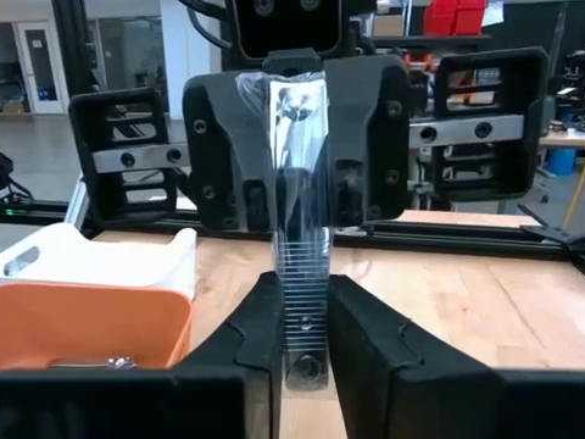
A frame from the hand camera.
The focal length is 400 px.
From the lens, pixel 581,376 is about 1.4 in away.
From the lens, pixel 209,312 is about 17.6 in away.
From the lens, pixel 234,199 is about 5.7 in away.
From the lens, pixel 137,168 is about 6.4 in away.
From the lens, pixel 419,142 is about 6.4 in away.
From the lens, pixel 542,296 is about 19.6 in away.
